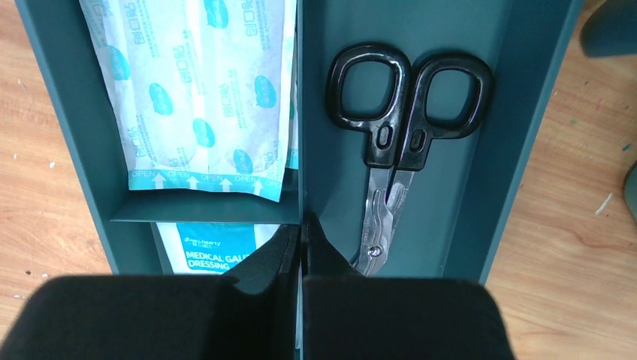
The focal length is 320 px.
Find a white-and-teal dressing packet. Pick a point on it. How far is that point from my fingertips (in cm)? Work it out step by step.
Where the fingertips would meet: at (302, 220), depth ≈ 14.9 cm
White-and-teal dressing packet: at (193, 54), depth ≈ 11.3 cm
Forward = object depth − fingertip depth = 11.3 − 14.9 = -3.6 cm
Right of the fingertips ≈ -3.7 cm
Down from the fingertips ≈ -6.3 cm
Straight-line distance = √(forward² + right² + down²) = √((-3.6)² + (-3.7)² + (-6.3)²) = 8.1 cm
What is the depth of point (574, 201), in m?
0.151
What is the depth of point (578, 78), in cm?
12.6
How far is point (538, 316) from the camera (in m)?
0.187
